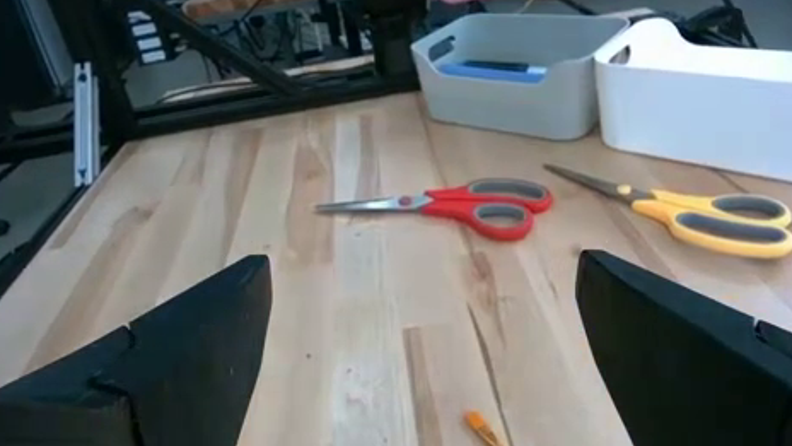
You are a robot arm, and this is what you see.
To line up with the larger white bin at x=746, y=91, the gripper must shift right.
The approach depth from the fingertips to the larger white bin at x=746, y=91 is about 30.0 centimeters.
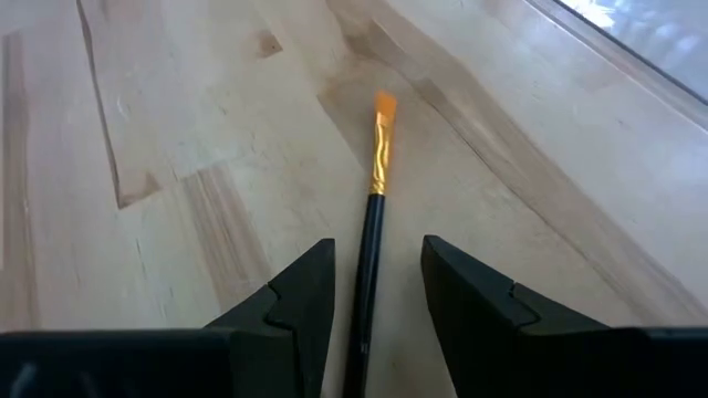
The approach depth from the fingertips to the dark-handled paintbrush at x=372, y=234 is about 1.0 centimeters.
